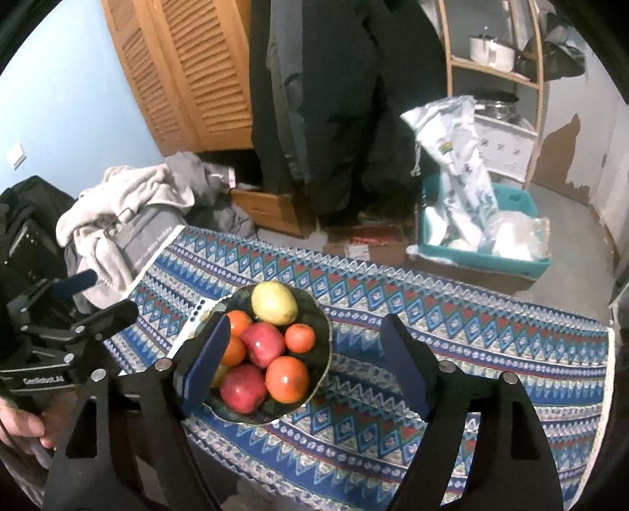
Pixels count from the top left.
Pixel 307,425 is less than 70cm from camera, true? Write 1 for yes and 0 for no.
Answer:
1
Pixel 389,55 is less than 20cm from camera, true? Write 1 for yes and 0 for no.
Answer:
0
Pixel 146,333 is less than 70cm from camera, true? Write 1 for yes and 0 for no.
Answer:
1
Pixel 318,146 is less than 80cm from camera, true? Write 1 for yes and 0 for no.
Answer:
1
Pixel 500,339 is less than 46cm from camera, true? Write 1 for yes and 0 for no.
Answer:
1
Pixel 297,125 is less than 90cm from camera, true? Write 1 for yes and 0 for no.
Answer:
1
